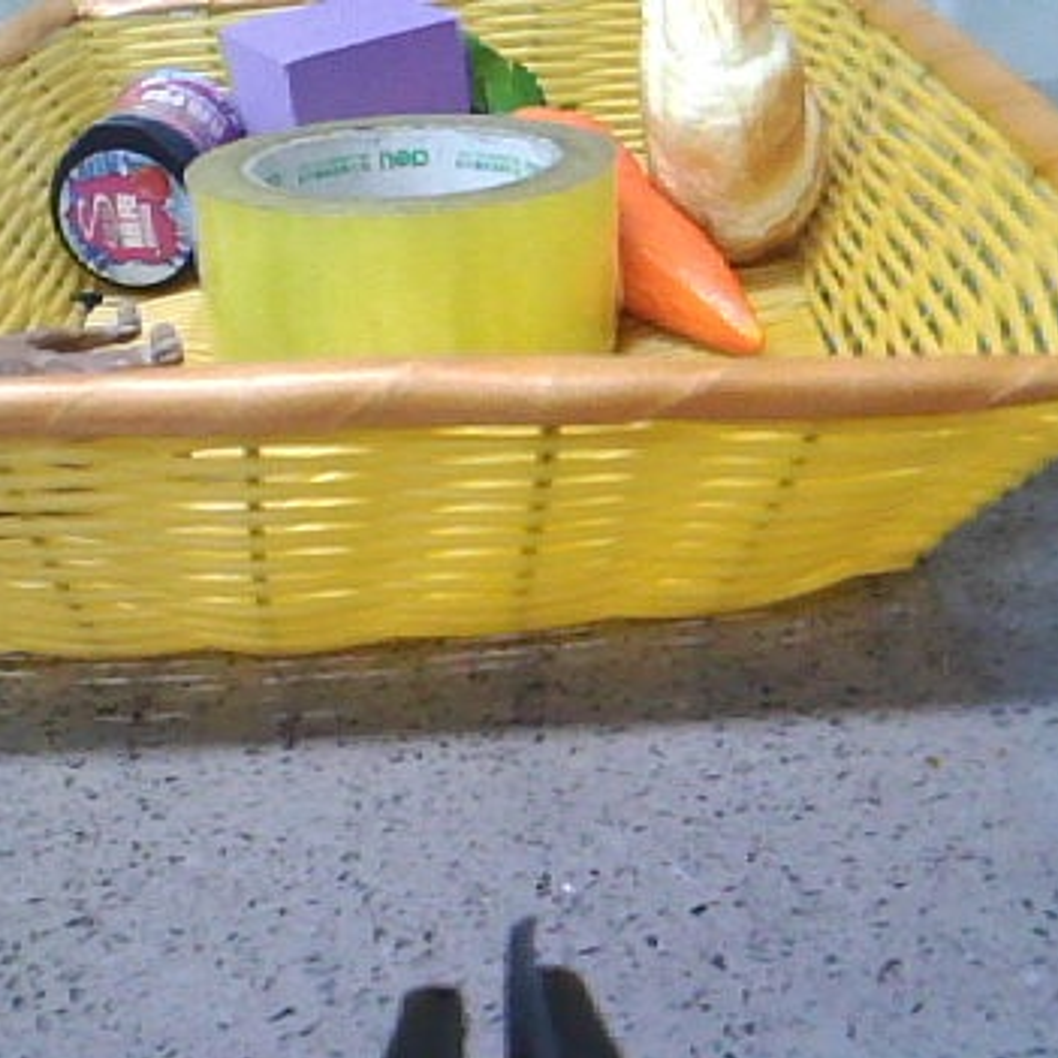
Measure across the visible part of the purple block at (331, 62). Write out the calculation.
Real size ≈ 7.6 cm
Edge pixels: (230, 73), (467, 49)
Size in the image = sqrt((467 - 230)^2 + (73 - 49)^2) = 238 px
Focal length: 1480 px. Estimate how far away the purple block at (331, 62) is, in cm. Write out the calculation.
Depth = focal length * real size / size in the image = 1480 * 7.6 / 238 = 47.3 cm
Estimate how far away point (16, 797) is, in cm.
25.6
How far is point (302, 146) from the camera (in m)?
0.41
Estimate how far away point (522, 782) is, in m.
0.25
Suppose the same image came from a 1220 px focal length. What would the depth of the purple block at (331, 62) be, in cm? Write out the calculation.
Depth = focal length * real size / size in the image = 1220 * 7.6 / 238 = 39.0 cm
